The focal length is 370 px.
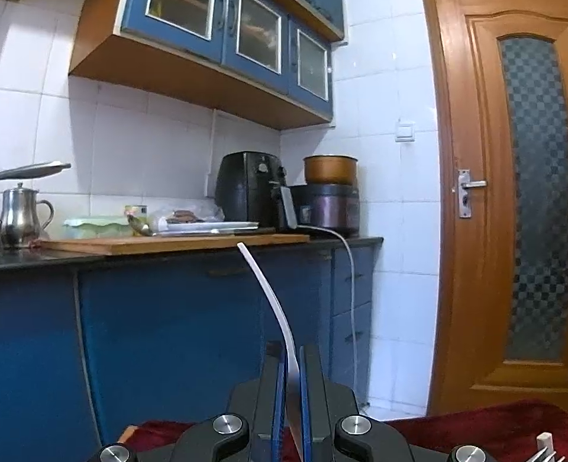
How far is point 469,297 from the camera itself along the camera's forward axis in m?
1.229

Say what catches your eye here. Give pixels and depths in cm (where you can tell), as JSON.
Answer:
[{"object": "pale plastic fork", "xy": [271, 302]}, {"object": "red cloth", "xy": [481, 435], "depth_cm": 32.9}]

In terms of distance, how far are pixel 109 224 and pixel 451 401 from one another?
55.10 inches

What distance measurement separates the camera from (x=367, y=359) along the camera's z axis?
5.009 feet

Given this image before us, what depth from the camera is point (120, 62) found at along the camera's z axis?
3.017ft

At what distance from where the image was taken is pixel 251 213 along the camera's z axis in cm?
117.6

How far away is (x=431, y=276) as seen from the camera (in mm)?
1406

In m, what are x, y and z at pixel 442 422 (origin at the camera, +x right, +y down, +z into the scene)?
(0.195, 0.233, 0.375)

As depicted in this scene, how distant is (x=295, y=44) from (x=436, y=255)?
1.040 metres

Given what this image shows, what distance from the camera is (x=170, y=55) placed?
3.000 feet

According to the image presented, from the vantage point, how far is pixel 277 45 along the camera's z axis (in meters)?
1.282

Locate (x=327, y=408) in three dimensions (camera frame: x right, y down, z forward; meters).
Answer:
(0.010, 0.043, 0.080)

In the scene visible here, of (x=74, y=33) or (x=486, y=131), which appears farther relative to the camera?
(x=486, y=131)

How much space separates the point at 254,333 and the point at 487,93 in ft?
3.950

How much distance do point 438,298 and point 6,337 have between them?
1.406 metres

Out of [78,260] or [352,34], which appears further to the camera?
[352,34]

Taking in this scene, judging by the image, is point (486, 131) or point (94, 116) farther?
point (486, 131)

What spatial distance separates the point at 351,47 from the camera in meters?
1.586
